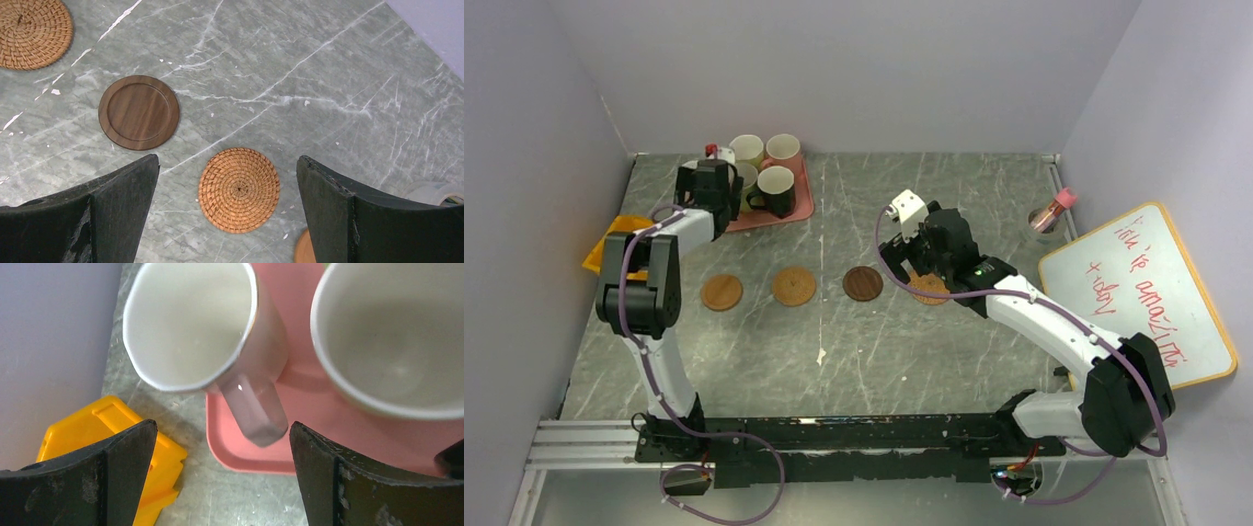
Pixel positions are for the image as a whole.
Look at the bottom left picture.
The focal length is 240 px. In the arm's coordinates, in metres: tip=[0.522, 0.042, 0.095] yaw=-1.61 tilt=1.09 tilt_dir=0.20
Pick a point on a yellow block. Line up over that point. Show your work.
Yellow block: at (82, 427)
Going straight down, the gripper lands at: (257, 427)
Offset right in the image ≈ -0.170 m
Offset up in the image ≈ -0.002 m
Image right, in the arm's axes = (cos(yaw), sin(yaw)) = (cos(-1.61), sin(-1.61)) = (-0.039, -0.999)
Image up, in the arm's axes = (-sin(yaw), cos(yaw)) = (0.999, -0.039)
Move = offset right × image right + offset up × image up = -0.170 × (-0.039, -0.999) + (-0.002) × (0.999, -0.039) = (0.005, 0.170) m
Goal = tip + move = (0.522, 0.042) + (0.005, 0.170) = (0.527, 0.212) m
Length of the move = √(0.005² + 0.170²) = 0.170 m
Lined up before moving (within 0.02 m)? 0.170 ≥ 0.02, so no
